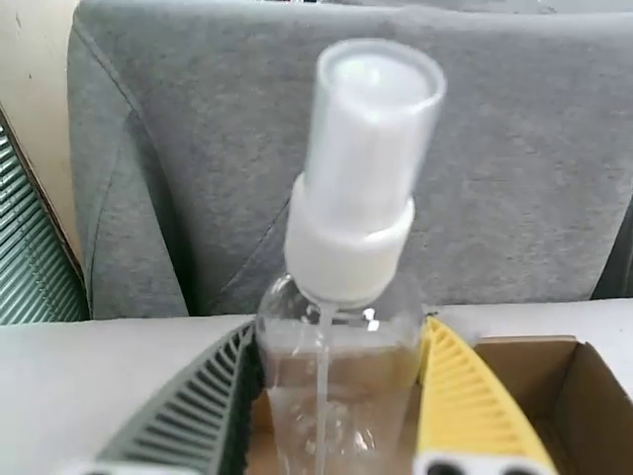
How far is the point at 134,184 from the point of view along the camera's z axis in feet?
0.947

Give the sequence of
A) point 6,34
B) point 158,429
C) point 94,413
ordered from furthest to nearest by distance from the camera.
point 6,34, point 94,413, point 158,429

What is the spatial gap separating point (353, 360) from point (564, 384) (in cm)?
18.0

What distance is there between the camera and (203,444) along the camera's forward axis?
80 millimetres

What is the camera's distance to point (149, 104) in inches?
10.78

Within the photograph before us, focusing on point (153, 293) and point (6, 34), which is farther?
point (6, 34)

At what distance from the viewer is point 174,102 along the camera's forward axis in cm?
27.5

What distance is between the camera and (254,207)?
1.009 ft

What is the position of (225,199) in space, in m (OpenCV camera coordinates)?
(-0.063, -0.028, 0.304)

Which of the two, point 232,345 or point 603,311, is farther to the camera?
point 603,311

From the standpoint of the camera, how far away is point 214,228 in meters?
0.314

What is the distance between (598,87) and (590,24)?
1.50 inches

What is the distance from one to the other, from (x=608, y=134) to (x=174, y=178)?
286 millimetres

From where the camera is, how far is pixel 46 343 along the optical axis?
0.282 meters

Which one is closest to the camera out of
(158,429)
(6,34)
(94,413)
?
(158,429)

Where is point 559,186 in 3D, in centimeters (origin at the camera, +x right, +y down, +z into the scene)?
(16.4, -3.6, 30.5)

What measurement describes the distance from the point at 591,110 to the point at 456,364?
25.7 centimetres

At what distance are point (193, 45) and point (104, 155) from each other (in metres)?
0.088

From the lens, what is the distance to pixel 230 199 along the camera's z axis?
30.4 cm

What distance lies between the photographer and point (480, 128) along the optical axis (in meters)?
0.283

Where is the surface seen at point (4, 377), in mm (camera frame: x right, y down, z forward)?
(-183, 80, 260)

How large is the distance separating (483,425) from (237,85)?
0.807 ft

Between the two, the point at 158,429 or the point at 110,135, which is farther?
the point at 110,135
